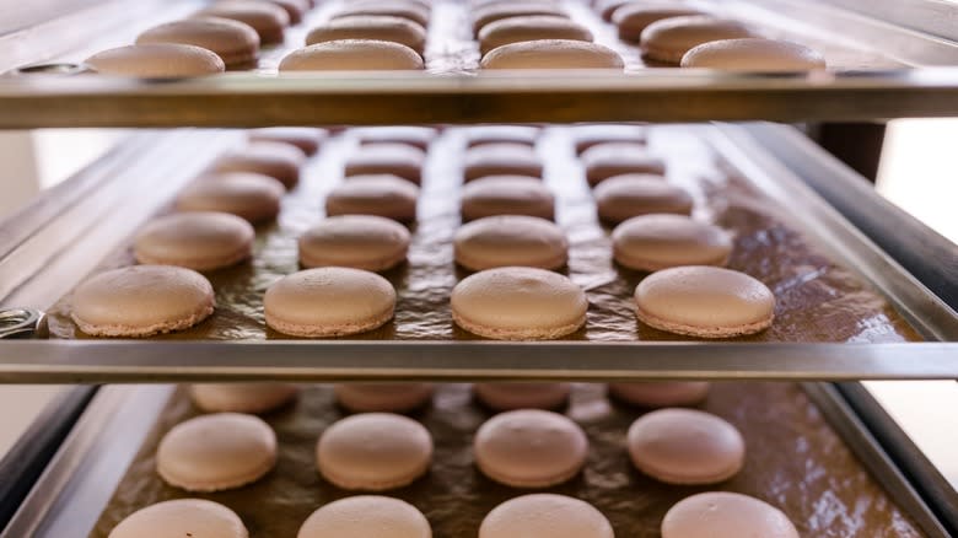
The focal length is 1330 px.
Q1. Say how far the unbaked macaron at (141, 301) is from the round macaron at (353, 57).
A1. approximately 11.0 centimeters

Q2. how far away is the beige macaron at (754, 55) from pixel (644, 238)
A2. approximately 12.2 centimeters

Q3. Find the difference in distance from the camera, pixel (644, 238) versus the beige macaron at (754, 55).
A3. approximately 10.8 centimeters

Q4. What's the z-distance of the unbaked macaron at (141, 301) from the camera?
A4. approximately 44.3 centimeters

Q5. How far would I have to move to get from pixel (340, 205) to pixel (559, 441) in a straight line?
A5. approximately 13.9 centimeters

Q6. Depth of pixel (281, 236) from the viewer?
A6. approximately 55.2 centimeters

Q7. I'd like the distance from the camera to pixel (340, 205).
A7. approximately 56.4 centimeters

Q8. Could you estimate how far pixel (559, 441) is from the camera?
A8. approximately 51.4 centimeters

